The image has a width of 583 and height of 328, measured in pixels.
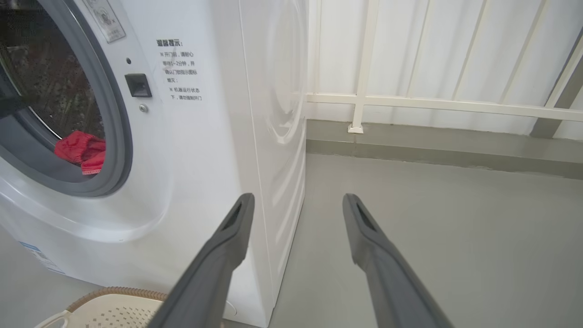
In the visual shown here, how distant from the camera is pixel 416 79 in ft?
3.192

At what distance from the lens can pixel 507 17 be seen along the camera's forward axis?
0.791 m

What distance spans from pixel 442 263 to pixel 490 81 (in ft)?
2.837

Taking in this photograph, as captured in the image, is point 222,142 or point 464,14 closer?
point 222,142

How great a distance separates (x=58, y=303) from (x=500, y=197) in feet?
4.200

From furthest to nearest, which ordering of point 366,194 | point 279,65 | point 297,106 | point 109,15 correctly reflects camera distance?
point 366,194, point 297,106, point 279,65, point 109,15

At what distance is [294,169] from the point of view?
0.493m

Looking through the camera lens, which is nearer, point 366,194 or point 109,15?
point 109,15

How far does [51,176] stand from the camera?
0.322 metres

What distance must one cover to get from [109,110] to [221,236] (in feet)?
0.774

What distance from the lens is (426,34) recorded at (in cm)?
86.9

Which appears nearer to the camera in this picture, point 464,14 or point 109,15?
point 109,15

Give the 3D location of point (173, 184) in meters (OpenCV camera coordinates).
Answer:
(-0.125, 0.022, 0.238)

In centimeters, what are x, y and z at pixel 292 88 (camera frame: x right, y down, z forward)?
(0.6, -13.5, 39.6)

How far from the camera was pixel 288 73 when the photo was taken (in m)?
0.357

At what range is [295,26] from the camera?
0.359 metres

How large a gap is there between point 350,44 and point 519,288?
3.097ft

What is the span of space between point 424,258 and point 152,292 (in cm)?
59.9

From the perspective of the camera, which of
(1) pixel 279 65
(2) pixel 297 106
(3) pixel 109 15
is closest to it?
(3) pixel 109 15

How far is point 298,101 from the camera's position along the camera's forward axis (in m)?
0.460

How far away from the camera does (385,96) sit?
98.1 centimetres

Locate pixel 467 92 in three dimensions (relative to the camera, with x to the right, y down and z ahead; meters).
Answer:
(0.794, -0.320, 0.955)

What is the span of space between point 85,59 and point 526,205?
1124 millimetres
